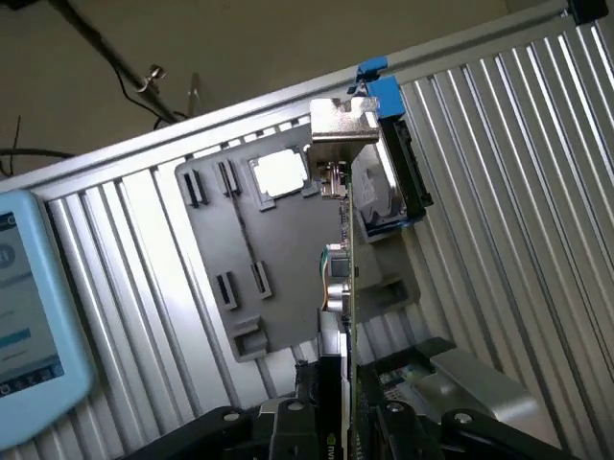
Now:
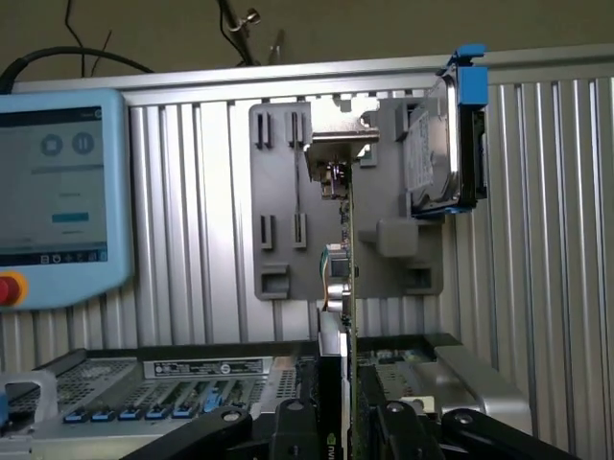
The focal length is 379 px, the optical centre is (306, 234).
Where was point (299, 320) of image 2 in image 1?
[289, 371]
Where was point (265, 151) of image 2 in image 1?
[203, 209]
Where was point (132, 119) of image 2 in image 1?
[53, 214]
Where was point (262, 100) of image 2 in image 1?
[185, 157]
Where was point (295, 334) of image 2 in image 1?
[287, 387]
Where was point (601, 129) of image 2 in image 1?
[518, 98]
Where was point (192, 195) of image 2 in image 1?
[139, 275]
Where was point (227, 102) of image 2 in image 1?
[150, 169]
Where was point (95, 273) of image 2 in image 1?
[55, 391]
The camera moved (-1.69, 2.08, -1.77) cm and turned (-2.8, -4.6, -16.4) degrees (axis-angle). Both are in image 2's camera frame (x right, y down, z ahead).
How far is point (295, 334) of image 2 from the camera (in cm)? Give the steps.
Same point in image 1: (287, 387)
Lens distortion: small
Without the rotation = (287, 387) rotated by (2.8, 4.6, 16.4) degrees = (278, 358)
Parallax in y = 358 - 334 = 24 px
Pixels from centre = 358 - 234 = 124 px
Depth = (focal length * move down - pixels from centre * move ahead) / parallax = (379 * 2.08 - 124 * (-1.77)) / 24 = (788.32 - (-219.48)) / 24 = 1007.8 / 24 = 42.0 cm
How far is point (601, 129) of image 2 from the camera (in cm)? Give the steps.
Same point in image 1: (518, 98)
Lens distortion: small
Without the rotation = (518, 98) rotated by (2.8, 4.6, 16.4) degrees = (599, 144)
Parallax in y = 144 - 129 = 15 px
Pixels from centre = 144 - 234 = -90 px
Depth = (focal length * move down - pixels from centre * move ahead) / parallax = (379 * 2.08 - (-90) * (-1.77)) / 15 = (788.32 - 159.3) / 15 = 629.02 / 15 = 41.9 cm
